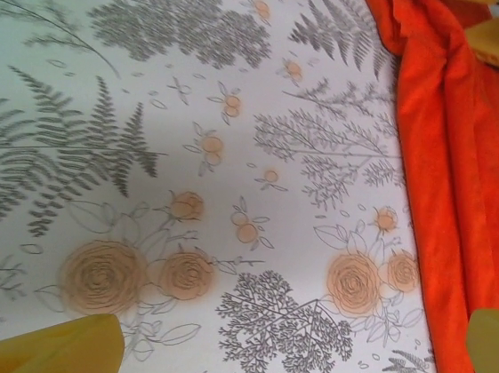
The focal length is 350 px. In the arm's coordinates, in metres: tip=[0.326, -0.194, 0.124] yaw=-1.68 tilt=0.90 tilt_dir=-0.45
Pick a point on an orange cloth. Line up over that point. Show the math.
Orange cloth: at (491, 249)
Going straight down, the gripper lands at: (217, 334)
Error right in the picture ~ 0.202 m
Error up in the picture ~ 0.059 m
Picture right, in the arm's axes = (cos(yaw), sin(yaw)) = (cos(-1.68), sin(-1.68)) = (-0.109, -0.994)
Picture up, in the arm's axes = (-sin(yaw), cos(yaw)) = (0.994, -0.109)
Move = error right * picture right + error up * picture up = 0.202 * (-0.109, -0.994) + 0.059 * (0.994, -0.109) = (0.037, -0.207) m
Target = tip + move = (0.326, -0.194) + (0.037, -0.207) = (0.363, -0.401) m
Distance to move = sqrt(0.037**2 + (-0.207)**2) = 0.210 m
Lined up before the move (within 0.02 m)? 0.210 >= 0.02, so no
